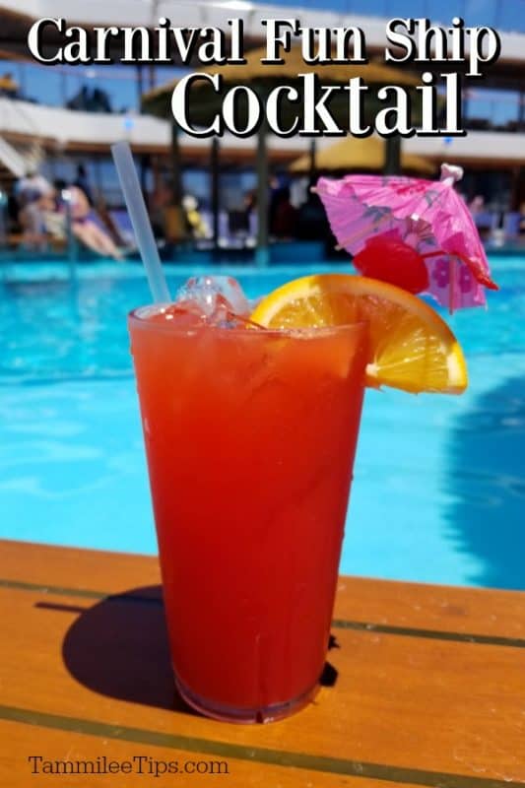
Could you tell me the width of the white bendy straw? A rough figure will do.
7 millimeters
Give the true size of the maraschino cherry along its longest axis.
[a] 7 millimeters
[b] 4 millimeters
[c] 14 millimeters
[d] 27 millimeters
d
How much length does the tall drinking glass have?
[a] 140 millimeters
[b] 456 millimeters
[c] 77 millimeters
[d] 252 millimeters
a
